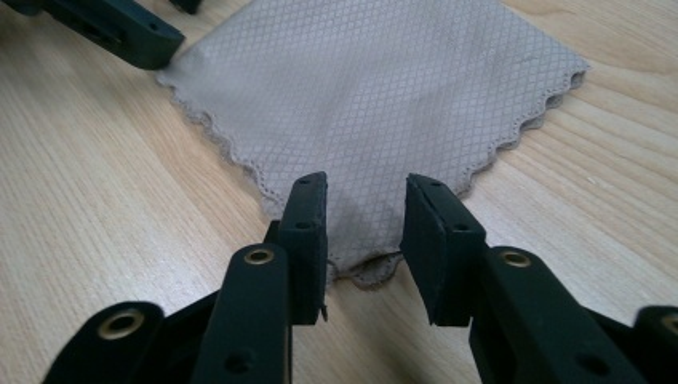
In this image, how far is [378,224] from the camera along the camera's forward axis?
0.328 feet

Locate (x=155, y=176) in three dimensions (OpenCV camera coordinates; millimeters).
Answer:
(-69, -6, 130)

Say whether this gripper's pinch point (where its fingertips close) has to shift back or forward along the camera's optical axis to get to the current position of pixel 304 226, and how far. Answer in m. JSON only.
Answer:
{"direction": "back", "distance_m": 0.040}

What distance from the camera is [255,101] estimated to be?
0.13 m

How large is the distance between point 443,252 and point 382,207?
3.4 cm

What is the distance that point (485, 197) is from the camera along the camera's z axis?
0.12 metres

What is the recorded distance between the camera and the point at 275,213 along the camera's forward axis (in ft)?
0.36

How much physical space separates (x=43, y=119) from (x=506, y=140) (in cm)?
18.8

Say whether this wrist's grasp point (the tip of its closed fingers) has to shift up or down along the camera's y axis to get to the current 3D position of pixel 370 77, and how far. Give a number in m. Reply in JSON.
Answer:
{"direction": "up", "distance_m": 0.050}

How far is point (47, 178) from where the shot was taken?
0.438ft

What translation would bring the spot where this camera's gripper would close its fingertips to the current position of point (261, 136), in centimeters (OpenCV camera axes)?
(-3.6, -2.6, 1.0)

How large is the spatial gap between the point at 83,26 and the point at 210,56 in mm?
44

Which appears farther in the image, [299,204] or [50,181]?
[50,181]

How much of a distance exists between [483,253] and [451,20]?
0.398 ft

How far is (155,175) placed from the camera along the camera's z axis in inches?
5.14

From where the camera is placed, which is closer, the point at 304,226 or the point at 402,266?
the point at 304,226

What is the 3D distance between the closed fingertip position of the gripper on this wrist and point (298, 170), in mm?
26

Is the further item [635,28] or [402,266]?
[635,28]

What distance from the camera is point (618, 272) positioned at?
10.4 cm

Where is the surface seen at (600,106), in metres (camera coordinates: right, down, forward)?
(0.100, -0.032, 0.131)

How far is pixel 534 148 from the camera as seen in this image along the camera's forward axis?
125 millimetres

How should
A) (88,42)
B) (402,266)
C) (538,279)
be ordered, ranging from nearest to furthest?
(538,279), (402,266), (88,42)

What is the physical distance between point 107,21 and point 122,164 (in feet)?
0.17

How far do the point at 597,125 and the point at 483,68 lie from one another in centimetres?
4.7

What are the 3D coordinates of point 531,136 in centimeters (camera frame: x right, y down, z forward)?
(7.1, -2.0, 12.7)

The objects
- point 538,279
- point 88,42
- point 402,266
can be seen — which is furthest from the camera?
point 88,42

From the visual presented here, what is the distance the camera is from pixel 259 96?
0.444 feet
